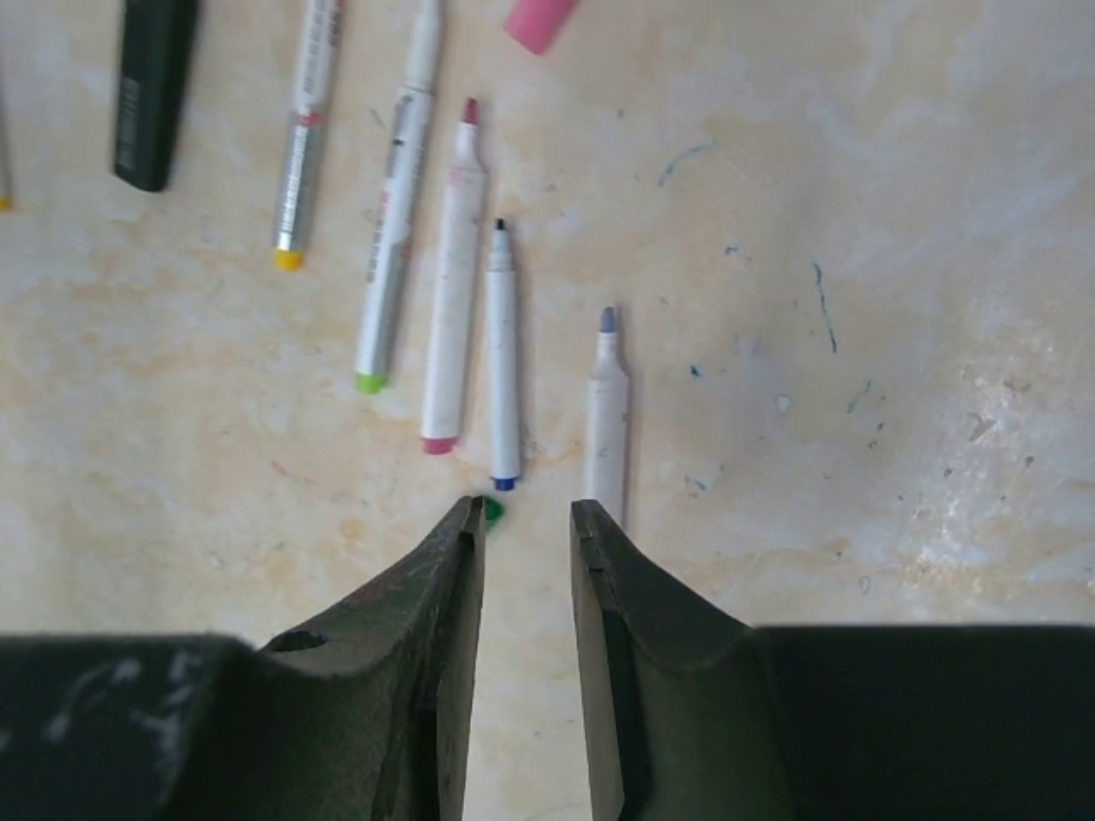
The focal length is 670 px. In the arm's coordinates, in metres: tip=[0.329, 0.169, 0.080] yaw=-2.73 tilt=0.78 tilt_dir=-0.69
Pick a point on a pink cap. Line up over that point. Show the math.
Pink cap: at (526, 26)
Spot straight below the gripper: (620, 443)
Offset right in the image ≈ -0.027 m
Offset up in the image ≈ 0.120 m
Image right, in the arm's axes = (cos(yaw), sin(yaw)) = (cos(-2.73), sin(-2.73)) = (-0.916, -0.400)
Image up, in the arm's axes = (-sin(yaw), cos(yaw)) = (0.400, -0.916)
Move = offset right × image right + offset up × image up = -0.027 × (-0.916, -0.400) + 0.120 × (0.400, -0.916) = (0.073, -0.099) m
Target = tip + move = (0.329, 0.169) + (0.073, -0.099) = (0.402, 0.070) m
Length of the move = √(0.073² + (-0.099)²) = 0.123 m
Lined up before moving (within 0.02 m)? 0.123 ≥ 0.02, so no
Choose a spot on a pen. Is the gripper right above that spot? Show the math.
Pen: at (389, 260)
Spot straight below the gripper: (620, 443)
Offset right in the image ≈ -0.076 m
Offset up in the image ≈ 0.055 m
Image right, in the arm's axes = (cos(yaw), sin(yaw)) = (cos(-2.73), sin(-2.73)) = (-0.916, -0.400)
Image up, in the arm's axes = (-sin(yaw), cos(yaw)) = (0.400, -0.916)
Move = offset right × image right + offset up × image up = -0.076 × (-0.916, -0.400) + 0.055 × (0.400, -0.916) = (0.092, -0.020) m
Target = tip + move = (0.329, 0.169) + (0.092, -0.020) = (0.421, 0.149) m
Length of the move = √(0.092² + (-0.020)²) = 0.094 m
Lined up (within 0.02 m)? 0.094 ≥ 0.02, so no
